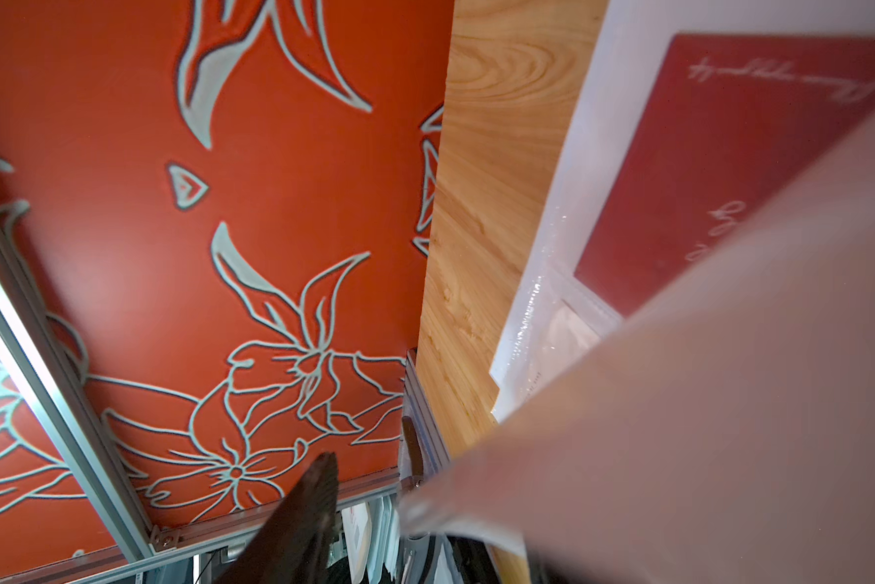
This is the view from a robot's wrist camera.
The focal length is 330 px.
To aim the arm at the red card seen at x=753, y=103, jog it 9.4 cm to the right and 8.8 cm up.
The forward offset of the red card from the gripper's fingertips along the gripper's pointing direction is 4.7 cm.
